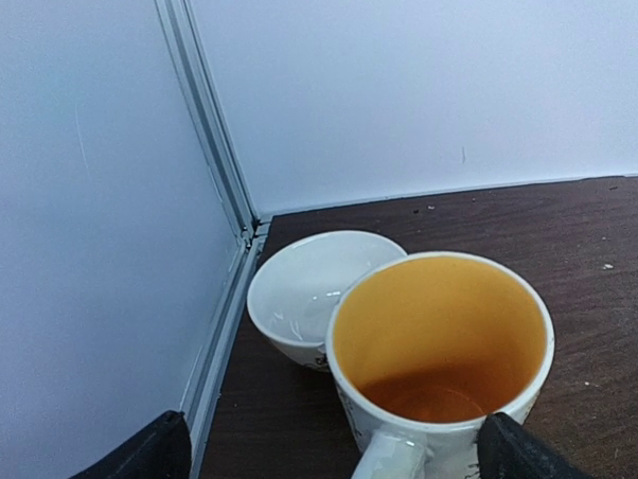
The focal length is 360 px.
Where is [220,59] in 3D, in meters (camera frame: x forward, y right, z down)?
(0.393, -0.122, -0.222)

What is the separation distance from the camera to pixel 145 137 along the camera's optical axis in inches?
11.92

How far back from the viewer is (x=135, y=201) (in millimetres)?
280

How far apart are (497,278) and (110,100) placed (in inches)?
12.16

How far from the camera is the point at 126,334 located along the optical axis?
0.793ft

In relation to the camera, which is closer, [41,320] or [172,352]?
[41,320]

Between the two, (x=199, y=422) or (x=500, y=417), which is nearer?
(x=500, y=417)

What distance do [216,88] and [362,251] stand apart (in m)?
0.29

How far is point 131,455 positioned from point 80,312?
180mm

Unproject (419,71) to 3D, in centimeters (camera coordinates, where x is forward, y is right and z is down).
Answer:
(38.2, 11.7, -20.1)

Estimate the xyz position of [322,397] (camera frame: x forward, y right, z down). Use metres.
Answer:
(0.238, 0.002, 0.113)

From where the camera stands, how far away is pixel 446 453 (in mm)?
100

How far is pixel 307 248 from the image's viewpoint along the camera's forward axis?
289 millimetres

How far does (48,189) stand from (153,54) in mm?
207

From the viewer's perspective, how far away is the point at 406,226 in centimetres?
39.2

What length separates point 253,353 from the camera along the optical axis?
286 mm

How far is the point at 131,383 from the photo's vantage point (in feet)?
0.76

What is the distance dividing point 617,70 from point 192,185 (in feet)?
1.89

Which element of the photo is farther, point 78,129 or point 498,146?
point 498,146

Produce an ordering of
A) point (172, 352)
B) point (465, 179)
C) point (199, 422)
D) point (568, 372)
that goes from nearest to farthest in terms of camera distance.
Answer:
point (568, 372) < point (199, 422) < point (172, 352) < point (465, 179)

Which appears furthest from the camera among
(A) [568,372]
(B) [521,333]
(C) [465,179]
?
(C) [465,179]

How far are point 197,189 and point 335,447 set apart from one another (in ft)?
1.01

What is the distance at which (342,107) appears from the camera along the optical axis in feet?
1.37
